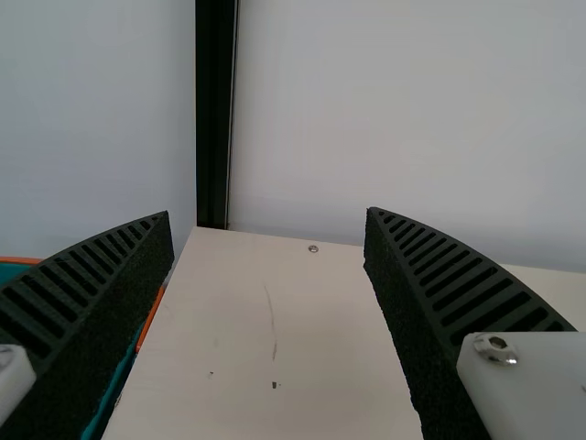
What distance is the orange-rimmed teal basket located at (18, 261) from the camera at (cm)? Number only. Answer: 45.7
What is the true 3D distance from pixel (150, 404) to the orange-rimmed teal basket located at (18, 261) (cm)? Number only. Answer: 30.1
Which is farther away in this picture, pixel (406, 338) or pixel (355, 68)? Answer: pixel (355, 68)
Which is nearest the camera out of pixel (100, 313) and pixel (309, 412)? Answer: pixel (100, 313)
Does pixel (163, 170) lie beyond 76 cm of the camera? Write 1 for yes and 0 for no. Answer: 0
Distance of pixel (150, 404) from the lens (cm)? Number only. Answer: 29.7
In this picture, how far from the camera is pixel (196, 114) (cm)? Number only. Answer: 42.0
